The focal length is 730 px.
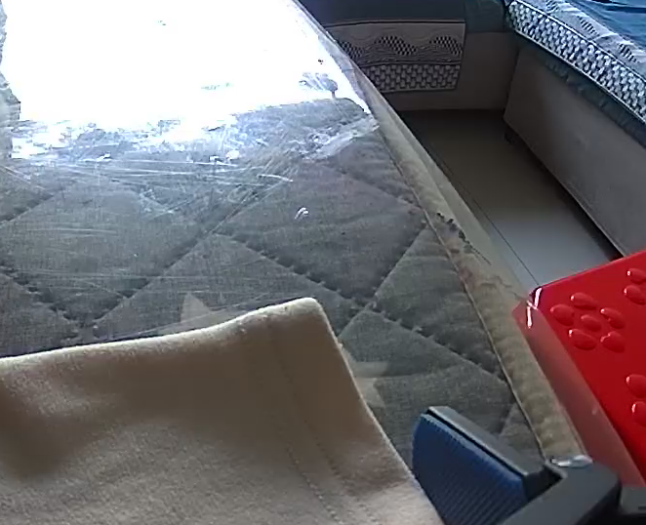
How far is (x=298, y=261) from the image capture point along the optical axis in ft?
0.678

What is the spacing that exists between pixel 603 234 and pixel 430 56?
1.773 feet

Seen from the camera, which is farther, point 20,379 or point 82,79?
point 82,79

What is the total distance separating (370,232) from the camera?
0.221 metres

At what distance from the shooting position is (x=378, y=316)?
19.2 centimetres

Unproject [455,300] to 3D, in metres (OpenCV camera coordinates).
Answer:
(0.037, 0.010, 0.201)

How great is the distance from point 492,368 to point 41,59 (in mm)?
234

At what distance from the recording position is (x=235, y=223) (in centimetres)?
21.7

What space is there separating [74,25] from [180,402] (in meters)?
0.263

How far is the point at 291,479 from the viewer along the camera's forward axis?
0.126m

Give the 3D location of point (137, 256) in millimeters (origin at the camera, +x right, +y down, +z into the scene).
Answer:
(-52, -2, 199)

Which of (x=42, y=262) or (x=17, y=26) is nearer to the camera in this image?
(x=42, y=262)

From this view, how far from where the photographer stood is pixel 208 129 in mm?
260

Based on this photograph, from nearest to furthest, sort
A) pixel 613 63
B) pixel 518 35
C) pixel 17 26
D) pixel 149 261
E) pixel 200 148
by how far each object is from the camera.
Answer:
1. pixel 149 261
2. pixel 200 148
3. pixel 17 26
4. pixel 613 63
5. pixel 518 35

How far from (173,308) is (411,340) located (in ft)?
0.204

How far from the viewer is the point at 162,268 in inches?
7.72

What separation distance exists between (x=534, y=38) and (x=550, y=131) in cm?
20.2

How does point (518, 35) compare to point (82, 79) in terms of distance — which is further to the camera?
point (518, 35)

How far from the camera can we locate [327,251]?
0.212 meters

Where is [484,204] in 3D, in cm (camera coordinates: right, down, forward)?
(34.0, -11.8, 149.1)

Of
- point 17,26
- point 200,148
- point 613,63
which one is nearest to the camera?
point 200,148

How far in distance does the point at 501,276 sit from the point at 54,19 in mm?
257

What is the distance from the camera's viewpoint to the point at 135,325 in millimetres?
178
